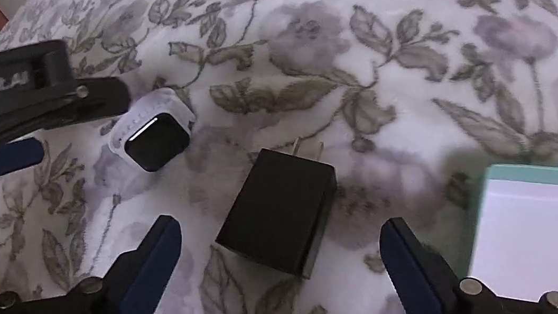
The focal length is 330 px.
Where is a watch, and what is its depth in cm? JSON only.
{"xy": [153, 138], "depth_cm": 18.3}
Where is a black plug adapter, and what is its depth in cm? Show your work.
Location: (280, 215)
Opposite edges: (260, 265), (296, 156)
Apparent size = √((296 - 260)² + (265 - 156)²) = 115 px
Actual size ≈ 5.1 cm
Distance = focal length × actual size / apparent size = 330 × 5.1 / 115 = 14.6 cm
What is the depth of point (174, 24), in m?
0.272
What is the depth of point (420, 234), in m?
0.140
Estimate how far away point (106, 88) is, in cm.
13.1
